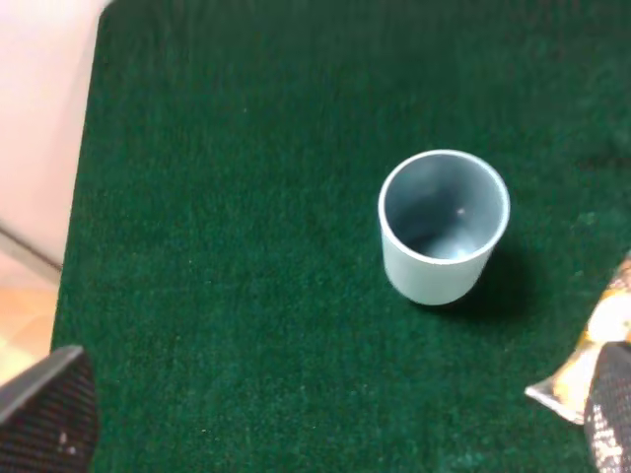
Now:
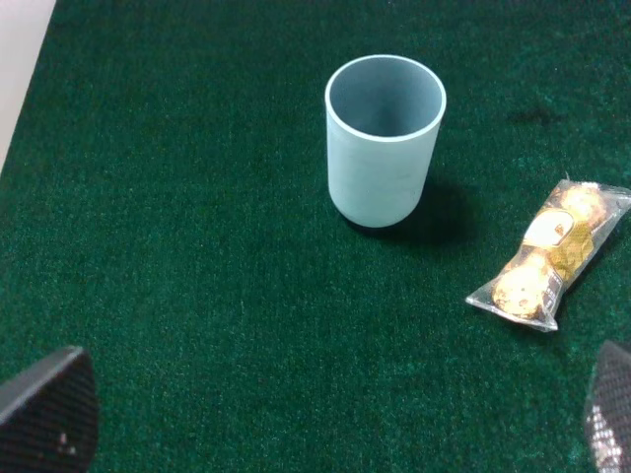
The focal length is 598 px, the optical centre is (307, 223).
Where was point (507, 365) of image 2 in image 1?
[566, 456]
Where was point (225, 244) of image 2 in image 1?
[283, 322]
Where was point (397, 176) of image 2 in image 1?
[455, 280]
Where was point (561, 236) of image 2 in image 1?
[627, 329]
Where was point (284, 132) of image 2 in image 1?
[337, 188]
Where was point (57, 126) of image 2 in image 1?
[114, 190]
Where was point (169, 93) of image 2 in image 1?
[219, 145]
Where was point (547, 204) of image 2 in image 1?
[617, 281]
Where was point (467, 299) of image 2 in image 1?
[528, 390]
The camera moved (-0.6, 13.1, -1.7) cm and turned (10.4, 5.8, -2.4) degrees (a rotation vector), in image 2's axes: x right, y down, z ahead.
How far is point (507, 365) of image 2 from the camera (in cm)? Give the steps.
Same point in image 1: (566, 456)
Lens distortion: small
Corrected for the turn = (566, 456) rotated by (-10.4, -5.8, 2.4) degrees = (505, 590)
Parallax in y = 590 - 365 = 225 px
Pixels from centre = 590 - 223 = 367 px
Depth = (focal length · move down - pixels from centre · move ahead) / parallax = (598 · 13.1 - 367 · (-1.7)) / 225 = (7833.8 - (-623.9)) / 225 = 8457.7 / 225 = 37.6 cm
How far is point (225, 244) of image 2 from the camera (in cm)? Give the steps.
Same point in image 1: (283, 322)
Lens distortion: small
Corrected for the turn = (283, 322) rotated by (-10.4, -5.8, 2.4) degrees = (212, 437)
Parallax in y = 437 - 244 = 193 px
Pixels from centre = 437 - 223 = 214 px
Depth = (focal length · move down - pixels from centre · move ahead) / parallax = (598 · 13.1 - 214 · (-1.7)) / 193 = (7833.8 - (-363.8)) / 193 = 8197.6 / 193 = 42.5 cm
